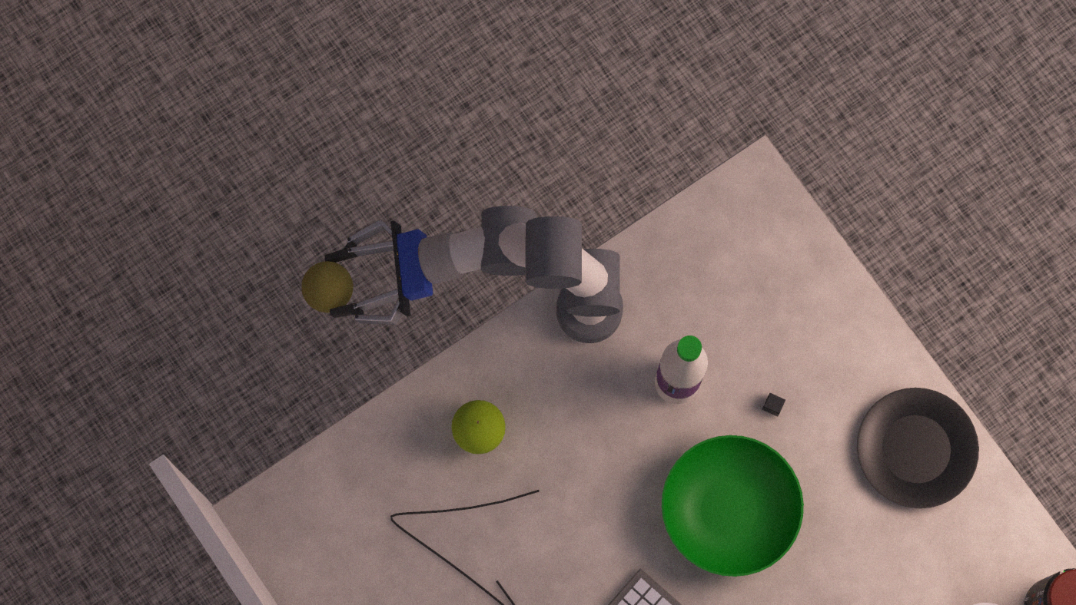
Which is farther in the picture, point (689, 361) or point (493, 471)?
point (493, 471)

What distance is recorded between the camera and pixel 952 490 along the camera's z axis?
295.5 cm

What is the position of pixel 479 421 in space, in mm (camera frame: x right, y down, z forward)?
(-77, 156, 2918)

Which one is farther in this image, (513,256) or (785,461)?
(785,461)

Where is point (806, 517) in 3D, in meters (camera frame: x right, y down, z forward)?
(0.357, 0.285, 2.960)

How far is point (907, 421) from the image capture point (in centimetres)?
298.6

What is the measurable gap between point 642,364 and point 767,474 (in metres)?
0.22

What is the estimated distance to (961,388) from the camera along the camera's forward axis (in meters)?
3.87

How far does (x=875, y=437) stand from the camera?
2976 mm

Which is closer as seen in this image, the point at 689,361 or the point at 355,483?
the point at 689,361

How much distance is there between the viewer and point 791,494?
115.68 inches

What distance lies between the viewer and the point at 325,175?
3.94m

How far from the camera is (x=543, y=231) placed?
268.0 cm

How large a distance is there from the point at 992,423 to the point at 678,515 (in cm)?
109.4

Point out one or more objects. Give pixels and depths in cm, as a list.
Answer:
- ball [327,286]: 285.1 cm

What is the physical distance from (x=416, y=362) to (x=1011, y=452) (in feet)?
3.41

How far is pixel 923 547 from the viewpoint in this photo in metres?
2.95

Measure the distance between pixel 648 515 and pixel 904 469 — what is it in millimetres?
347
